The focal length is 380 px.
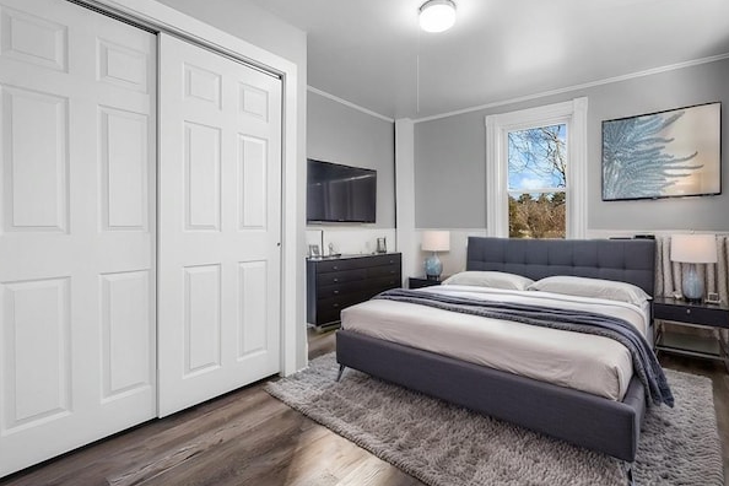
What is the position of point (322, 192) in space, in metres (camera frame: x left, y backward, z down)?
(0.48, -4.24, -0.57)

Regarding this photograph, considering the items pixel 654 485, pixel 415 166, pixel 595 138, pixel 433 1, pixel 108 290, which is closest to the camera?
pixel 654 485

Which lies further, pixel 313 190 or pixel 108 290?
pixel 313 190

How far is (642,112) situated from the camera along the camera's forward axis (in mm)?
3693

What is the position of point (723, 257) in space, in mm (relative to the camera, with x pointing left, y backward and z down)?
(-3052, -3254, 119)

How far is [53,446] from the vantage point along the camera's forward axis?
1802mm

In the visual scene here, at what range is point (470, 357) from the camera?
2.14m

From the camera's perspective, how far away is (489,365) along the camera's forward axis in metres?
2.07

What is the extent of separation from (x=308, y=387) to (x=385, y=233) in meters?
2.92

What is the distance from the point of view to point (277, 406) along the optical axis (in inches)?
94.8

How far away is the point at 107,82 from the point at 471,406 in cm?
259

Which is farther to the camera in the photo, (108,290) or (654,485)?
(108,290)

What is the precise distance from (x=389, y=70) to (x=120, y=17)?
2.34 metres

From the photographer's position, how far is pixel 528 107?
4392 millimetres

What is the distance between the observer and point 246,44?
253 cm

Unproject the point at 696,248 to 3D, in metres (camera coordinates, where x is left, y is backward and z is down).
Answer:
(-2.67, -3.08, 0.04)

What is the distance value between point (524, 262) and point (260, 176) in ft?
9.66

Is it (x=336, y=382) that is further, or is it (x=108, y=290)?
(x=336, y=382)

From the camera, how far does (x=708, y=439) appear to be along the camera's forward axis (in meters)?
1.98

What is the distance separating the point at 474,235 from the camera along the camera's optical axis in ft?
15.8

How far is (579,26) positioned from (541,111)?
149 centimetres

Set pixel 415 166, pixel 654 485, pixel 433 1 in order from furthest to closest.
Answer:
pixel 415 166
pixel 433 1
pixel 654 485

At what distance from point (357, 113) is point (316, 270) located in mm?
2187
